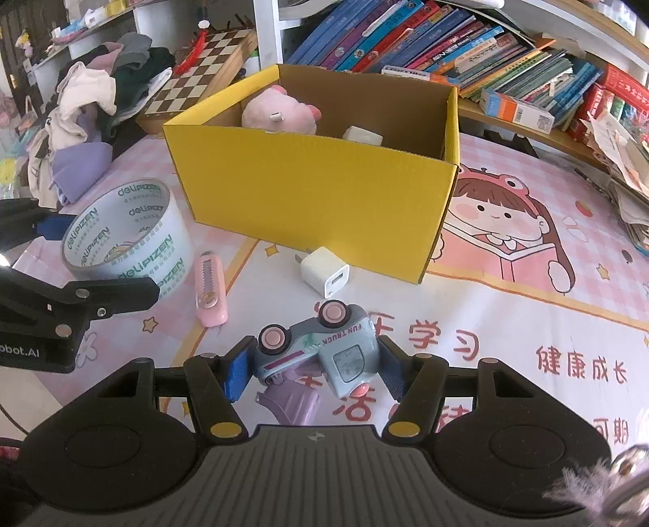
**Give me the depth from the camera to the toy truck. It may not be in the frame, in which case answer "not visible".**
approximately 12.2 centimetres

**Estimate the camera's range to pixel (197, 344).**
approximately 22.0 centimetres

